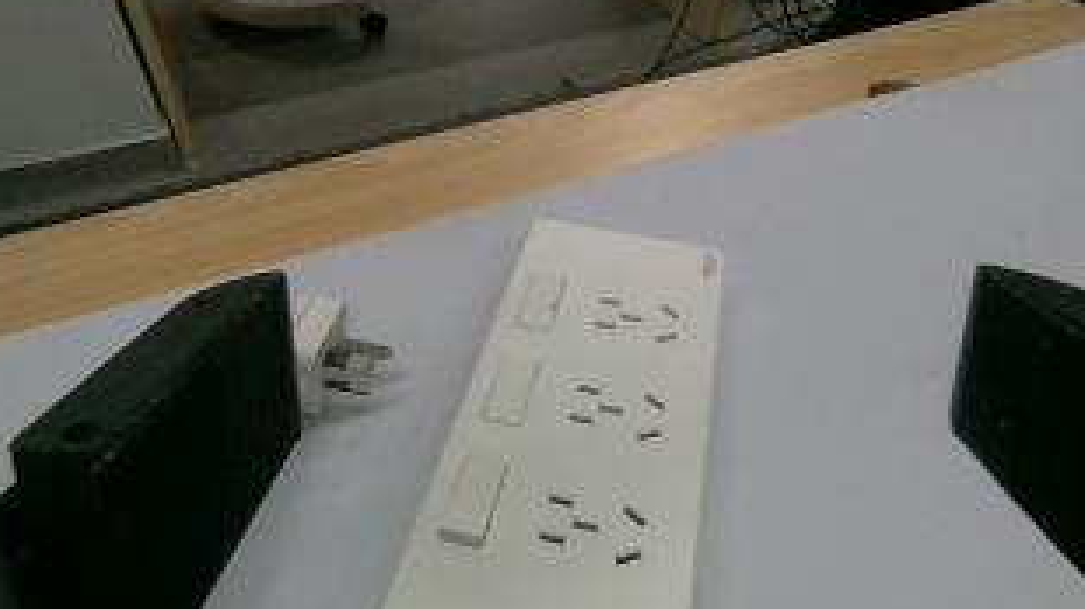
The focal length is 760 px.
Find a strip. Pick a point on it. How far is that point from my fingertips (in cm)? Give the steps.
Where the fingertips would meet: at (608, 309), depth ≈ 11.4 cm
Strip: at (572, 470), depth ≈ 24.6 cm
Ahead = object depth - fingertip depth = 24.6 - 11.4 = 13.2 cm
Right of the fingertips ≈ 0.0 cm
Down from the fingertips ≈ 6.1 cm
Straight-line distance = √(ahead² + right² + down²) = √(13.2² + 0.0² + 6.1²) = 14.5 cm
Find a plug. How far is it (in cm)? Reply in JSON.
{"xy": [334, 362], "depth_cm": 27.5}
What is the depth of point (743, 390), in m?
0.30
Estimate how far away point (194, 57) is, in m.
1.67
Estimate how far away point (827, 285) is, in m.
0.35
